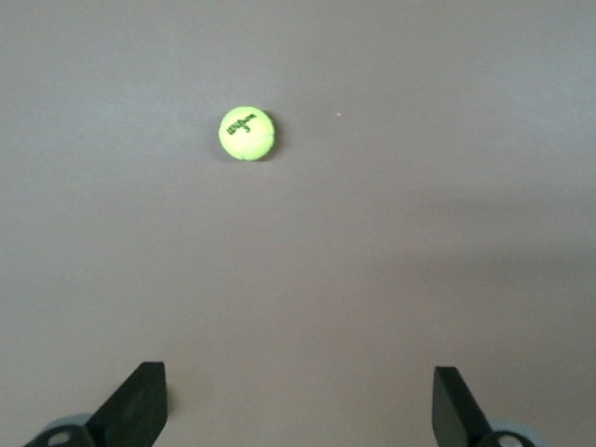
From the camera, how far is the lone ball at <245, 133>? Answer in inches.
22.4
depth of the spot at <336, 269>
Answer in inches.
25.5
Let me know the depth of the spot at <69, 167>. Answer in inches.
25.8
